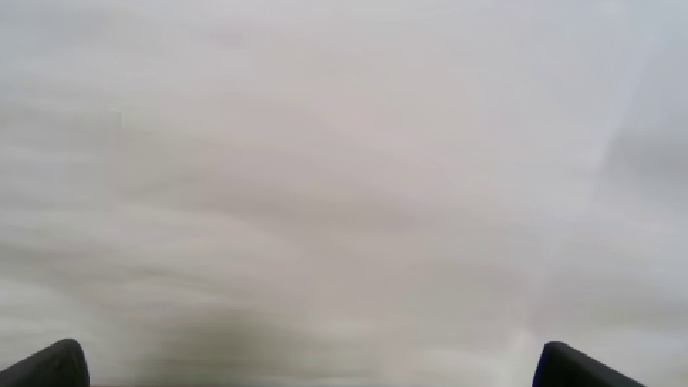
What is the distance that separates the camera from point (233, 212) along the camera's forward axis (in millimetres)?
216

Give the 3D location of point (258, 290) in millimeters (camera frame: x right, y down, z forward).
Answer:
(-46, 52, 240)

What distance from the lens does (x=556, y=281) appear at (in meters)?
0.25

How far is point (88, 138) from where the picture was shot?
194 millimetres

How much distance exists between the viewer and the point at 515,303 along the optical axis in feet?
0.84

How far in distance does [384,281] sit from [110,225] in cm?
14.0

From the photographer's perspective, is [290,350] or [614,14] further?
[290,350]

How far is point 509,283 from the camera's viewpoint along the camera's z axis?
0.25 meters

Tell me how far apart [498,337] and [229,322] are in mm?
152

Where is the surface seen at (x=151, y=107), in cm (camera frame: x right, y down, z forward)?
(-8.2, -3.6, 19.0)

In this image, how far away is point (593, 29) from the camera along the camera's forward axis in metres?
0.19

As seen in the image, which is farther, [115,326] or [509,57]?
[115,326]

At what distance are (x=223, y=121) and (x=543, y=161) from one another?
0.14 m

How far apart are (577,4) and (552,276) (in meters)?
0.13

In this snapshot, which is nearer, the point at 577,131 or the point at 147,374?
the point at 577,131

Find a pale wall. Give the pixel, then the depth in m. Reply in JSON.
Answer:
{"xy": [317, 114], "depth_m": 0.197}

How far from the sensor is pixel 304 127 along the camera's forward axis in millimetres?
199

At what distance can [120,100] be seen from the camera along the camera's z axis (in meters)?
0.19
